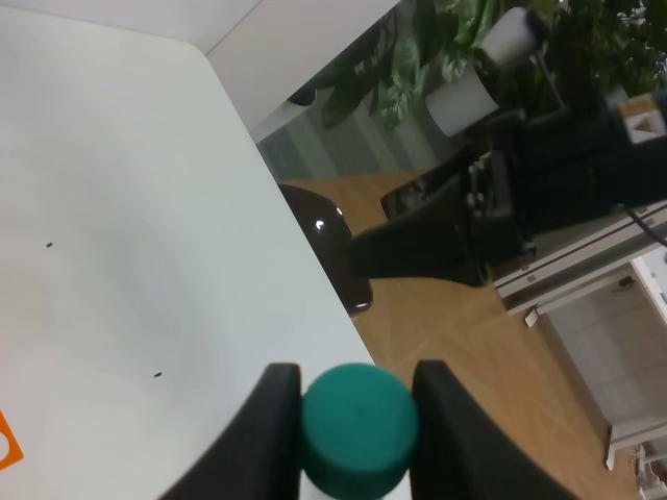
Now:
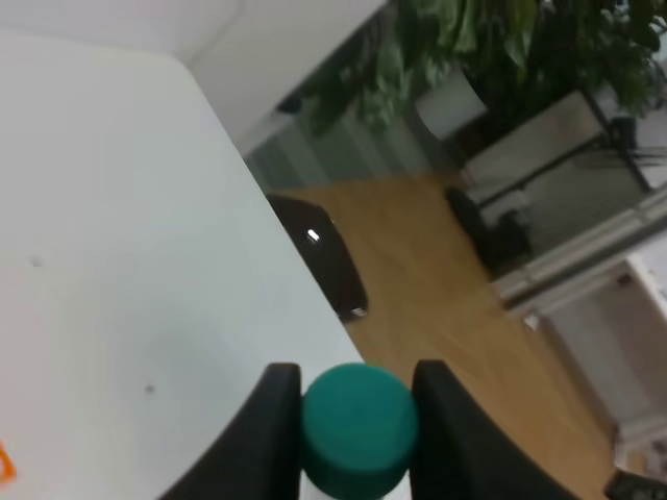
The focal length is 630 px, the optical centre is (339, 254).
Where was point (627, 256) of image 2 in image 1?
[632, 259]
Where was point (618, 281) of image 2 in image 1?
[620, 283]
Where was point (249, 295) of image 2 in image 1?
[262, 289]
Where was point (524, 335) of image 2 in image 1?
[523, 335]
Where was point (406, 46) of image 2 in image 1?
[423, 41]
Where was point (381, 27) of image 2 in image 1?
[398, 22]
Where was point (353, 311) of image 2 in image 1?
[358, 307]
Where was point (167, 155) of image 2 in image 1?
[186, 146]
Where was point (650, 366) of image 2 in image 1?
[648, 371]
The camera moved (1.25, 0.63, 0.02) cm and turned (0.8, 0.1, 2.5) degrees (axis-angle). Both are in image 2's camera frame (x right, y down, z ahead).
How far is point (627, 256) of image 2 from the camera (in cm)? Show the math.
In image 1: (632, 259)
Lens distortion: small
Corrected for the turn = (632, 259) rotated by (-0.8, -0.1, -2.5) degrees = (631, 255)
Shift in x = 631 - 627 = 4 px, too small to triangulate
Depth ≈ 370.4 cm
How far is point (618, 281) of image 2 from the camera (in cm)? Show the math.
In image 1: (620, 283)
Lens distortion: small
Corrected for the turn = (620, 283) rotated by (-0.8, -0.1, -2.5) degrees = (620, 280)
Shift in x = 620 - 618 = 2 px, too small to triangulate
Depth ≈ 405.3 cm
